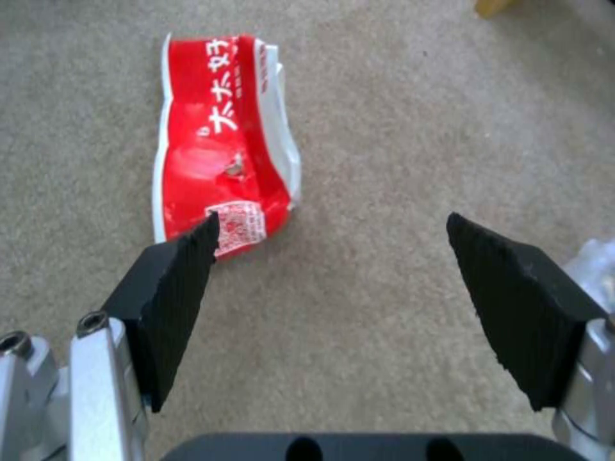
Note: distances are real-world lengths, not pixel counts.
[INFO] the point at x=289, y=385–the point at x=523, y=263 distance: 15.2 cm
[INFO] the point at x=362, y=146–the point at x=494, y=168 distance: 17.6 cm
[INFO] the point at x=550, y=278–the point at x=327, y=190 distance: 20.4 cm
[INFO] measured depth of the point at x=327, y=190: 27.9 cm
